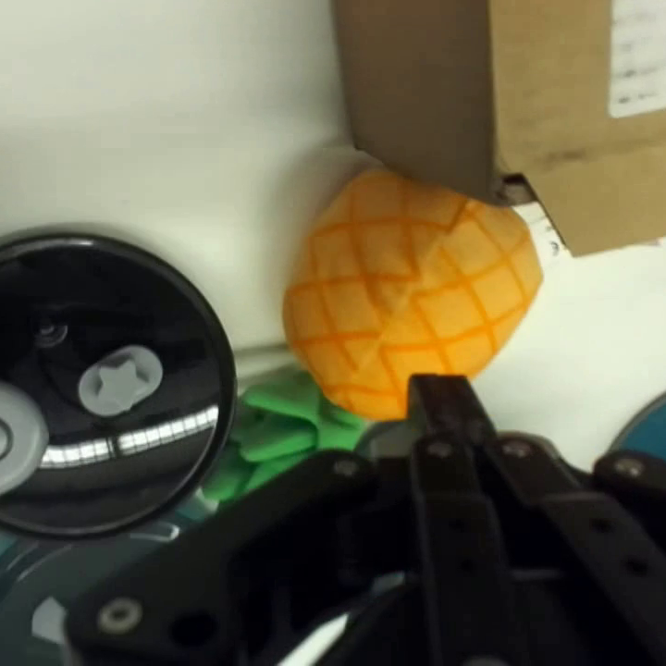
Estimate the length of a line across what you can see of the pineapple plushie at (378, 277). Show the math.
Physical size ≈ 7.9 cm
Endpoints: (311, 233), (494, 353)
Apparent size = √((494 − 311)² + (353 − 233)²) = 219 px
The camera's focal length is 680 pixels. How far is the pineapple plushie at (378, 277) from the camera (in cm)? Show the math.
Distance from the camera = focal length × physical size / apparent size = 680 × 7.9 / 219 = 24.5 cm
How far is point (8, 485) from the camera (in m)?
0.243
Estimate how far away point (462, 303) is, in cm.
22.9
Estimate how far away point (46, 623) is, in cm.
27.3
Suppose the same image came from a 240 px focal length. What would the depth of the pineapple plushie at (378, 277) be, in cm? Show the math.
Distance from the camera = focal length × physical size / apparent size = 240 × 7.9 / 219 = 8.7 cm
